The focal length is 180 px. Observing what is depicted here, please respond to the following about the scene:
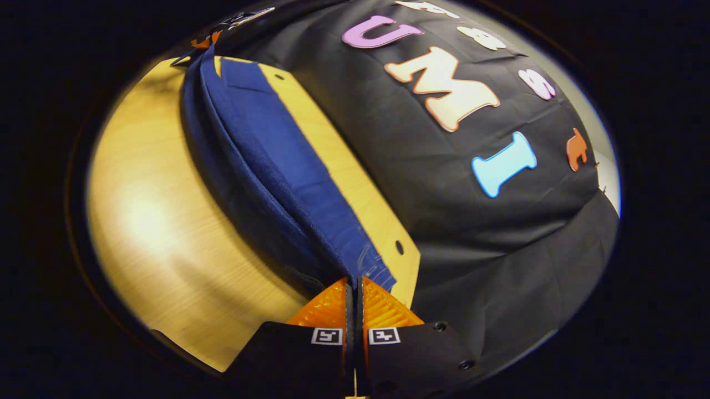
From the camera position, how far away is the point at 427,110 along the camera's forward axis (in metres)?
0.481

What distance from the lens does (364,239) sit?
0.401 meters

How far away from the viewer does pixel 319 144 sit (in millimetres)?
486

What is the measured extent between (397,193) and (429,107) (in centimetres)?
37.3

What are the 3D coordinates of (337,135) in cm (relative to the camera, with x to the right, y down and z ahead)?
(-6.9, -29.3, 62.2)

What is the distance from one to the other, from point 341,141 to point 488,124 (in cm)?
55.5

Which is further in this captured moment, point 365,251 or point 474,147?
point 474,147

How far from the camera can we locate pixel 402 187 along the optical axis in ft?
2.057

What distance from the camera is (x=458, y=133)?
0.481 meters

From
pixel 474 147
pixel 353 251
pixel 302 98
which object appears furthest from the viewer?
pixel 302 98

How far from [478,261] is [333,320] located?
85.0 centimetres

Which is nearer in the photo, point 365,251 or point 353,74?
point 365,251

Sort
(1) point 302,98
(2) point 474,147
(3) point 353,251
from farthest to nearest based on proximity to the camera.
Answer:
1. (1) point 302,98
2. (2) point 474,147
3. (3) point 353,251

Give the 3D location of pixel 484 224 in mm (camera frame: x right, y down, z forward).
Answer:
(516, 94, 574)

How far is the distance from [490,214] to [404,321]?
680 mm

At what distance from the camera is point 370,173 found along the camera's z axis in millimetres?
664

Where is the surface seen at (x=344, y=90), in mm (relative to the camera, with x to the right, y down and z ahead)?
(-42, -487, 544)

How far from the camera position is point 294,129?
383 millimetres

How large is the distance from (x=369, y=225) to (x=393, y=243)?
0.129 m

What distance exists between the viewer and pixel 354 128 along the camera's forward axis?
1.967 feet

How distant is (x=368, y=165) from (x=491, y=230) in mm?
602

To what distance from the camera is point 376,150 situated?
1.980 ft
